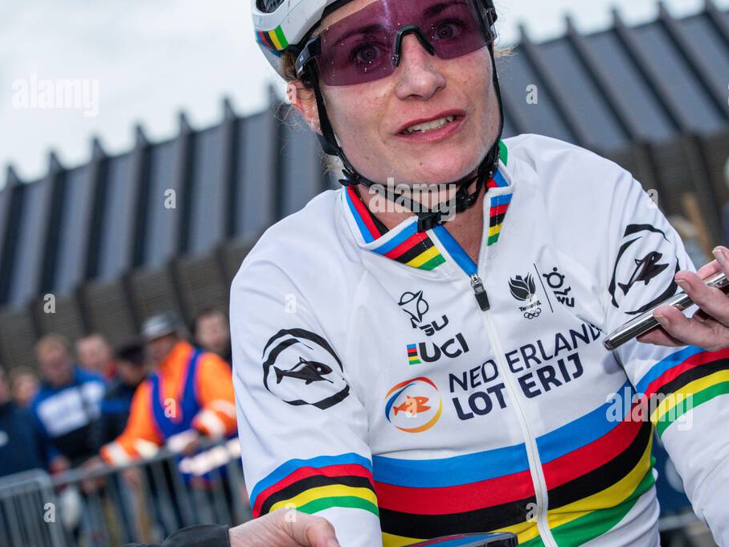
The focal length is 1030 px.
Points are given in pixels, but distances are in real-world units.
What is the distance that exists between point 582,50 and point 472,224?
21.7m

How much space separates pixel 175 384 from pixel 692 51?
18.4 metres

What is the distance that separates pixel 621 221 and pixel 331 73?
0.77 meters

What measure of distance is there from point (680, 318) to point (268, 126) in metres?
21.7

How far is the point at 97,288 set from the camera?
21188mm

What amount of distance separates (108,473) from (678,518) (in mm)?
4169

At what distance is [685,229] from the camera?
8.24 metres

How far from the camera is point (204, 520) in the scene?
750cm

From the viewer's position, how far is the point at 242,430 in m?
2.31

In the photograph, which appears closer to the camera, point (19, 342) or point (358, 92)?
point (358, 92)

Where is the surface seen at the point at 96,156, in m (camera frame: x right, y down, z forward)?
(-6.19, -2.72, 24.11)

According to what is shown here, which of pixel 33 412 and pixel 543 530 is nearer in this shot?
pixel 543 530

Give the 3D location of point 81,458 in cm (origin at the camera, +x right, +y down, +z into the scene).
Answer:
(-243, 159, 907)

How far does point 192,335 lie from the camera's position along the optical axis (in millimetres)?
9799

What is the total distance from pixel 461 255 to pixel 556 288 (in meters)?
0.23

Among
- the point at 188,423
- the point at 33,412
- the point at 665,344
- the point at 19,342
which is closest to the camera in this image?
the point at 665,344

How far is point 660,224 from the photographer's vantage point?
7.86 feet

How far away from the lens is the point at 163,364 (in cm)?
760

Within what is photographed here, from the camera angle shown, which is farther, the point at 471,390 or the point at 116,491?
the point at 116,491

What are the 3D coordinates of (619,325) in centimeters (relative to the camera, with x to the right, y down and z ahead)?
(58, 12, 233)

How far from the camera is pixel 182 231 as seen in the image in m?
22.3

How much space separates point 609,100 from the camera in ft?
72.2

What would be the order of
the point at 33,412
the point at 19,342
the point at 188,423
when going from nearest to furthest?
the point at 188,423
the point at 33,412
the point at 19,342
